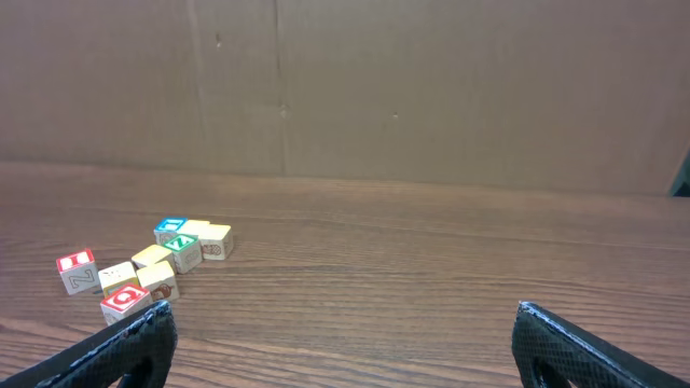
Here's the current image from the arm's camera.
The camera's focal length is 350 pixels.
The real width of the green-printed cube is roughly 30mm.
